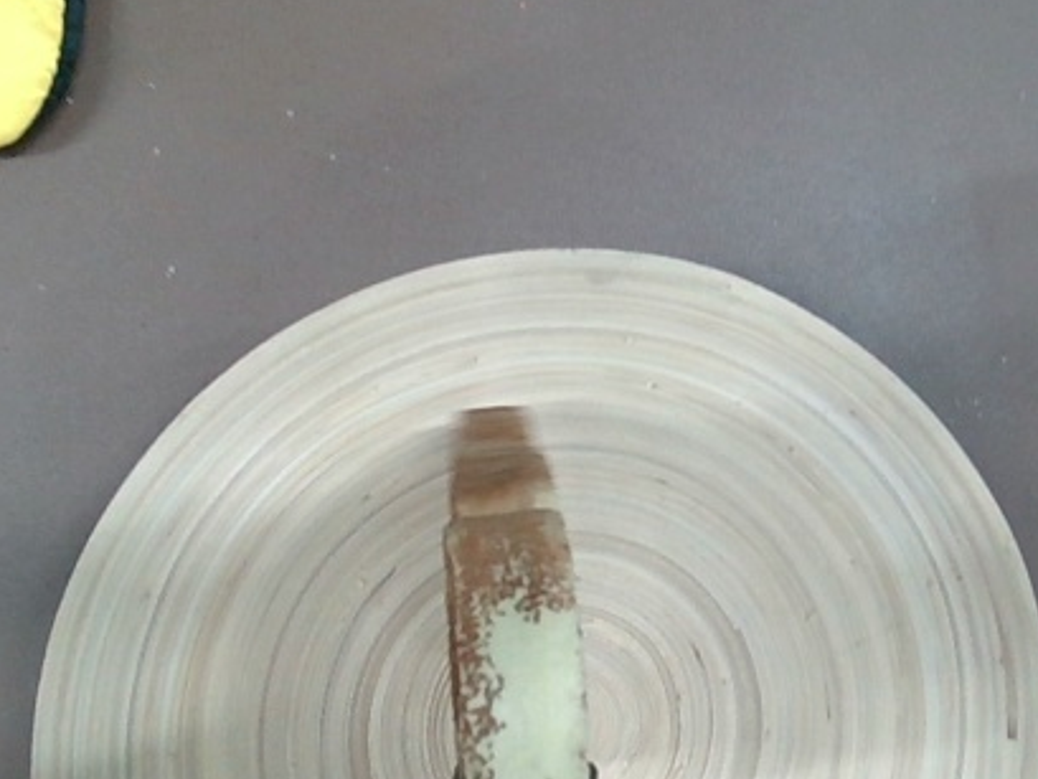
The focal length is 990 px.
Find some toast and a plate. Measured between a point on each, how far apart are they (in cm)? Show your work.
Toast: pixel (511, 658), depth ≈ 13.9 cm
Plate: pixel (838, 582), depth ≈ 31.7 cm
Offset across the image ≈ 9.2 cm
Depth offset = 31.7 − 13.9 = 17.8 cm
Total distance = √(offset across the image² + depth offset²) = √(9.2² + 17.8²) = 20.0 cm
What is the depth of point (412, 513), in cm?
29.9
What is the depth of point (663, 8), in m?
0.325
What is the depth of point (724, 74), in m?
0.329
